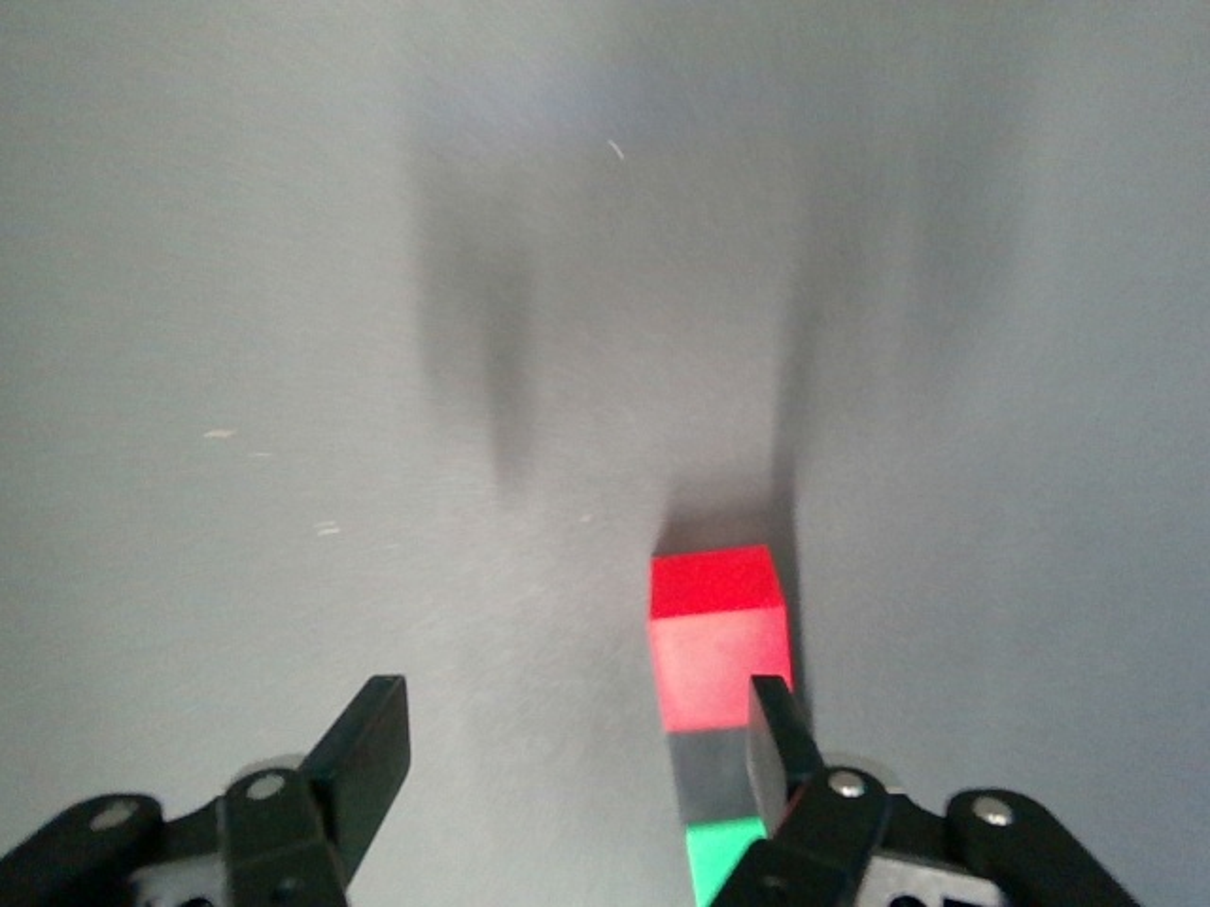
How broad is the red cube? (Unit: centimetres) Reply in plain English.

3.4 centimetres wide.

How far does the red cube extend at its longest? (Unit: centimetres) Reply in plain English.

4.8 centimetres or so.

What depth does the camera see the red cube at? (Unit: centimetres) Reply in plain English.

Depth: 18.1 centimetres.

